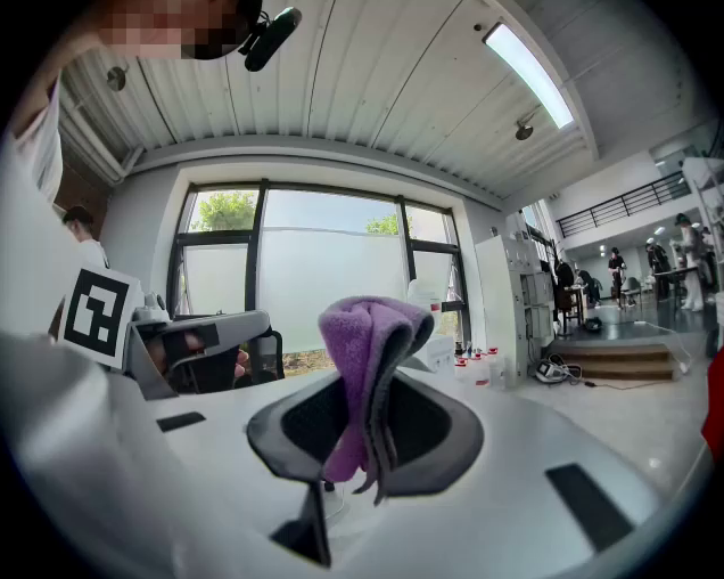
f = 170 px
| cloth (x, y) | (364, 363) |
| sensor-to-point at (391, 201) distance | 2.10 m |
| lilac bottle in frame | no |
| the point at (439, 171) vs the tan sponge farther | no tan sponge in this image |
